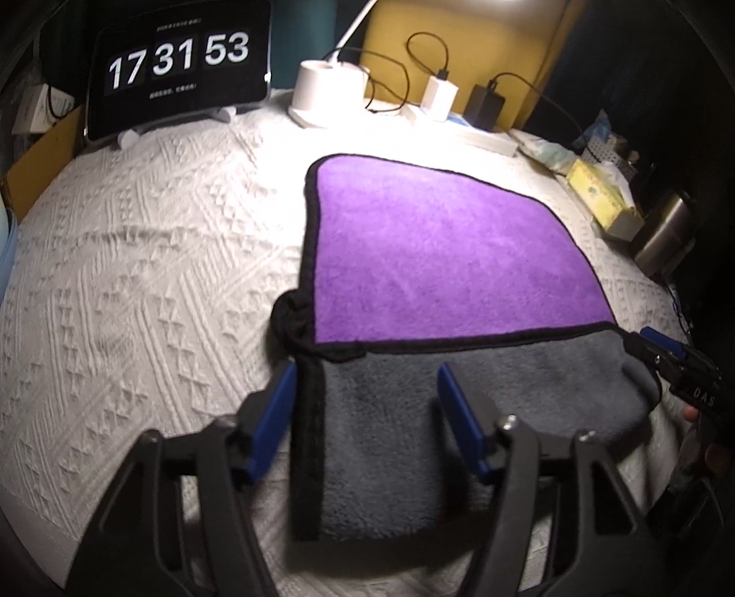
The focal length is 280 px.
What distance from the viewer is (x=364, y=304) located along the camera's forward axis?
0.16m

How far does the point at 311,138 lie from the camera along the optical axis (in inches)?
10.35

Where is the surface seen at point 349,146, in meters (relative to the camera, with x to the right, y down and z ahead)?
(-0.017, -0.159, 0.268)

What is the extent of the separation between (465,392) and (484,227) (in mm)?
184

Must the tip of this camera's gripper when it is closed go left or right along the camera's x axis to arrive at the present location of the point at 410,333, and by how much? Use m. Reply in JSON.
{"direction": "right", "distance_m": 0.025}

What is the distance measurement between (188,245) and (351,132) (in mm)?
230

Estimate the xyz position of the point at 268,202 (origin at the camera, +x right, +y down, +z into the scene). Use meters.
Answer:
(-0.072, -0.070, 0.193)

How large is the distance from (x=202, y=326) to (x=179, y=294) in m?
0.03

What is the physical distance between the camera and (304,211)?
195 mm

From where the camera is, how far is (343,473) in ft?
0.30

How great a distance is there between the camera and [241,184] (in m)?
0.20

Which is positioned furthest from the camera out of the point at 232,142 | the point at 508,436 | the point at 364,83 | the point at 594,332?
the point at 364,83

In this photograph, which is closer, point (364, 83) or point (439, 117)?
point (364, 83)

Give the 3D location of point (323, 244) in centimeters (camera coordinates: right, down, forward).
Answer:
(-2.7, -3.3, 17.6)

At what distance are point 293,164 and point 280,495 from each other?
24.5 centimetres

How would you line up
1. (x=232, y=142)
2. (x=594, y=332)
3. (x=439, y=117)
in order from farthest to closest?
(x=439, y=117)
(x=232, y=142)
(x=594, y=332)

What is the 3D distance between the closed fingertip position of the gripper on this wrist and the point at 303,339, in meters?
0.03

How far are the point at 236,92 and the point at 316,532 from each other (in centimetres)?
41.0

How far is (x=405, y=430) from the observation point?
0.11m

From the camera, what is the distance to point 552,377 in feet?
0.49

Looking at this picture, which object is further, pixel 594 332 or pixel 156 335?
pixel 594 332

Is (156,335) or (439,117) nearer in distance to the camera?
(156,335)

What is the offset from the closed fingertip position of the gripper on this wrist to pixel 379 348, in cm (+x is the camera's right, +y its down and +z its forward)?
(0.7, -0.9, 0.8)

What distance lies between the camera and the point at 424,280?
17.8 centimetres

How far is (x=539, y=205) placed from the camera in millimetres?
297

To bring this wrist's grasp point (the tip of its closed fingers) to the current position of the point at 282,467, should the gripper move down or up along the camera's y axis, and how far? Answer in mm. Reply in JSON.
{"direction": "down", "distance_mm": 40}

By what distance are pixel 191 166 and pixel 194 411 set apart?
0.21m
